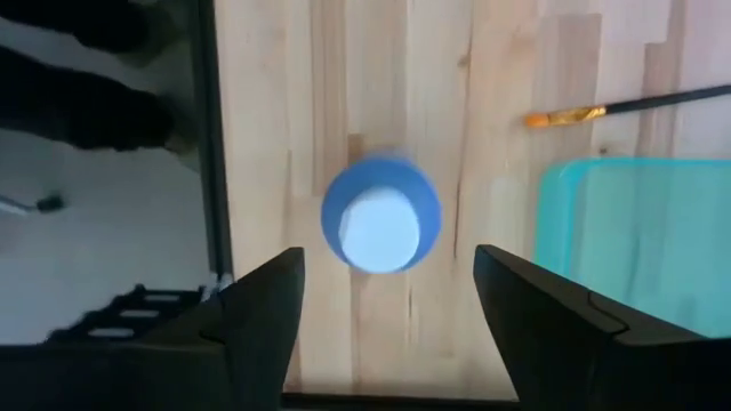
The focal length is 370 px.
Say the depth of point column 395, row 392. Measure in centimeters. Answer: ~31.3cm
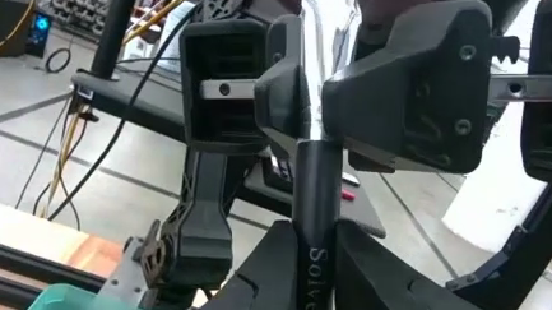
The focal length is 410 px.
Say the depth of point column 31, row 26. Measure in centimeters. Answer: ~420.7cm
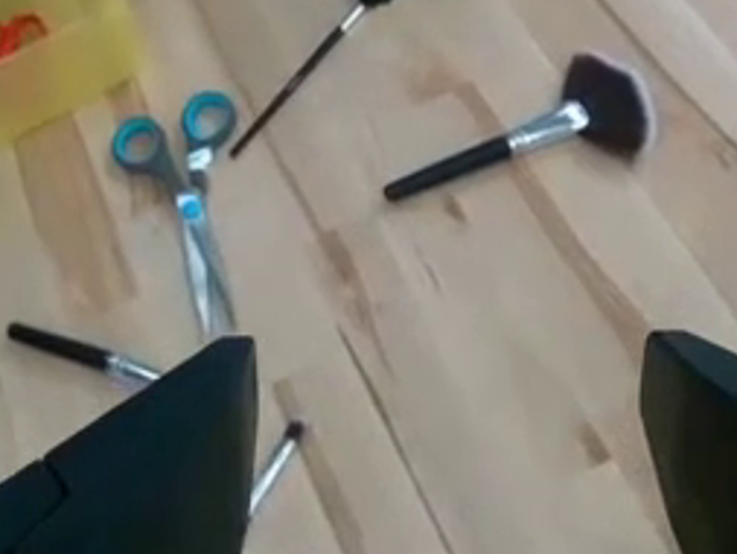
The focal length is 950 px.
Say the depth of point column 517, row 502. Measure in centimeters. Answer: ~44.3cm
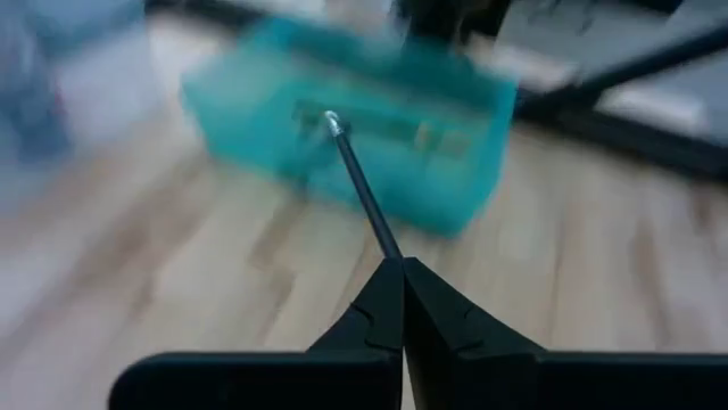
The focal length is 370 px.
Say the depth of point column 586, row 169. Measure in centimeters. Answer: ~37.9cm
